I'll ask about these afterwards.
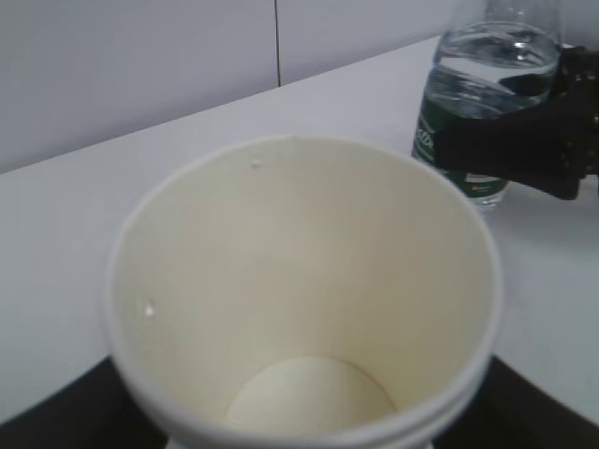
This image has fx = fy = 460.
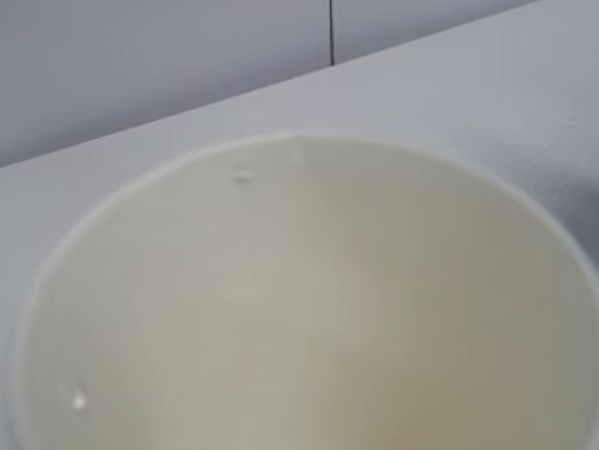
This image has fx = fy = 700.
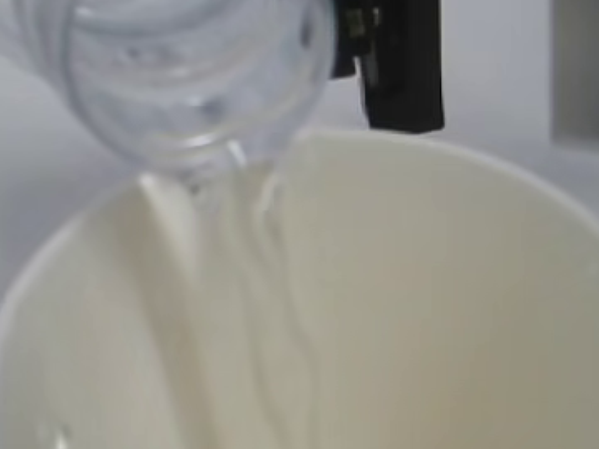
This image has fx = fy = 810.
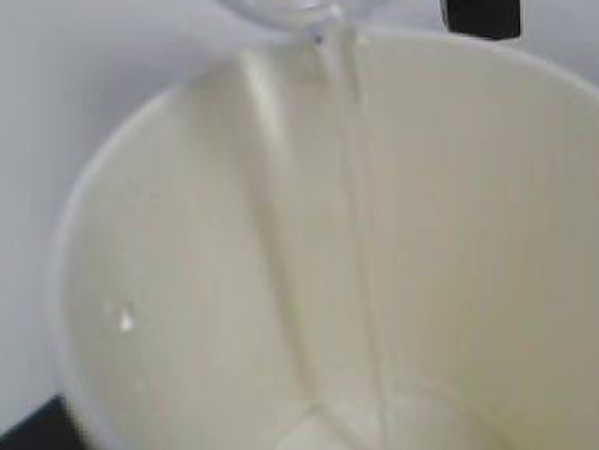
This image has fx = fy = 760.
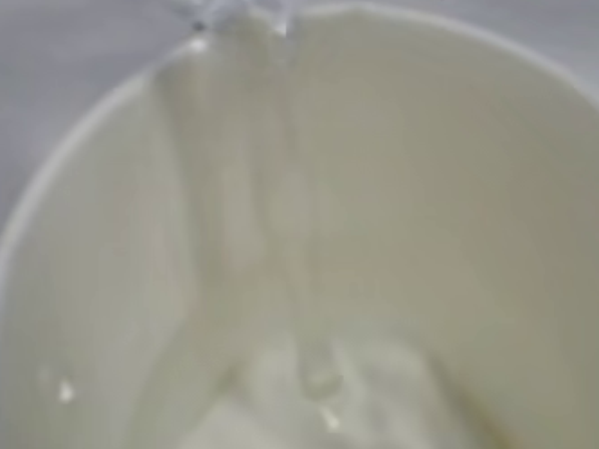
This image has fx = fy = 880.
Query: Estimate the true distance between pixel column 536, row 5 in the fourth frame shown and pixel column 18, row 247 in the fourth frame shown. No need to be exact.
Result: 9 inches
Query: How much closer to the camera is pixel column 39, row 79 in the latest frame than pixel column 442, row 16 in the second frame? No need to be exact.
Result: 12 inches
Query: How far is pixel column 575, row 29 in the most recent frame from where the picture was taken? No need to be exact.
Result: 11 inches
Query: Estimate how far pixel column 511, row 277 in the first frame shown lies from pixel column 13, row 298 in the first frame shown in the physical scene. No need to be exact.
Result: 11 inches
